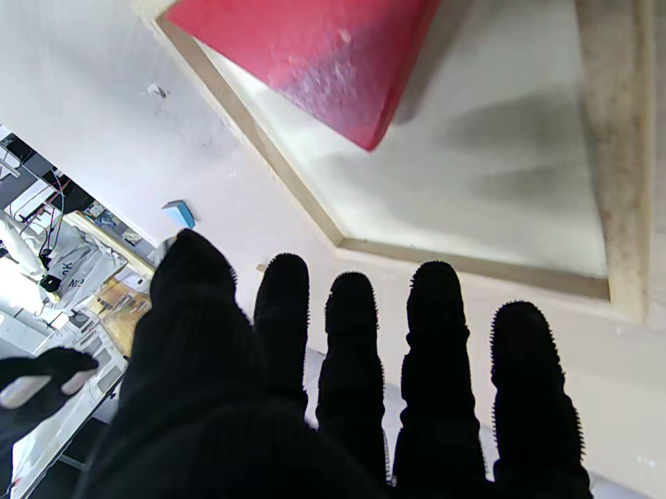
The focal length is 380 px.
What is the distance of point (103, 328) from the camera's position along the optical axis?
2.545 m

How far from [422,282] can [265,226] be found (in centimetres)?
20.9

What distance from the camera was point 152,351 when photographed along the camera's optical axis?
2.42 inches

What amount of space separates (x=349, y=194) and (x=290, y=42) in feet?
0.275

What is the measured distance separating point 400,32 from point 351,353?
0.091 m

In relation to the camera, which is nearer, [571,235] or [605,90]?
[605,90]

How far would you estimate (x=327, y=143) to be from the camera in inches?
6.44

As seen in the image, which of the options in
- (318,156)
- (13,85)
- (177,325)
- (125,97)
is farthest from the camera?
(13,85)

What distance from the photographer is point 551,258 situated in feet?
0.454

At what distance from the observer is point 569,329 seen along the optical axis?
175 millimetres

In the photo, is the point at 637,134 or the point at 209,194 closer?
the point at 637,134

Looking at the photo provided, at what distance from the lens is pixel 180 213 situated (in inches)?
16.29

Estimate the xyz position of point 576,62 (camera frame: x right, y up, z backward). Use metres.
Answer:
(0.054, 0.042, -0.083)

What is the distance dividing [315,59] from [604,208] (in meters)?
0.093

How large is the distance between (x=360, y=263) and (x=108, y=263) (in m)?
2.837

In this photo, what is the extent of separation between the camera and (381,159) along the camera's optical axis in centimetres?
15.2

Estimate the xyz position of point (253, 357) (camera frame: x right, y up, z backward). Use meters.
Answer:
(-0.013, -0.018, -0.064)

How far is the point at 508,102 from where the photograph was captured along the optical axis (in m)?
0.100

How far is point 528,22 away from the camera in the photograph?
0.271 feet

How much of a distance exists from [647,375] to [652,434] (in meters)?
0.077

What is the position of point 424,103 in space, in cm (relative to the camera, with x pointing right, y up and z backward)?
(2.9, 4.5, -11.8)

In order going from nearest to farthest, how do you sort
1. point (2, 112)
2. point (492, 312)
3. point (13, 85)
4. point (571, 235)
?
1. point (571, 235)
2. point (492, 312)
3. point (13, 85)
4. point (2, 112)

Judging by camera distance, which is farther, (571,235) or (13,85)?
(13,85)
